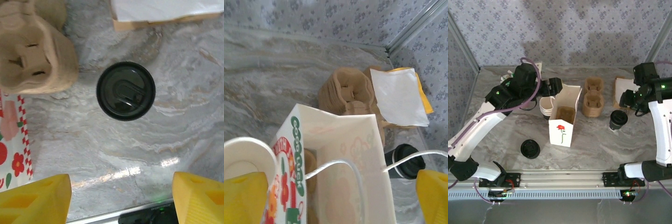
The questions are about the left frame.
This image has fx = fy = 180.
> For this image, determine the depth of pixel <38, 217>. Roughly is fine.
6 cm.
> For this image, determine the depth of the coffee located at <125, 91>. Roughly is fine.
26 cm.
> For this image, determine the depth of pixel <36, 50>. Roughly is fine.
30 cm.
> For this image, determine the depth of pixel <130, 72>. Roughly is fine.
26 cm.
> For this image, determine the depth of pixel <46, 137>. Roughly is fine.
41 cm.
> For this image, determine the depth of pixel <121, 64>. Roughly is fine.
27 cm.
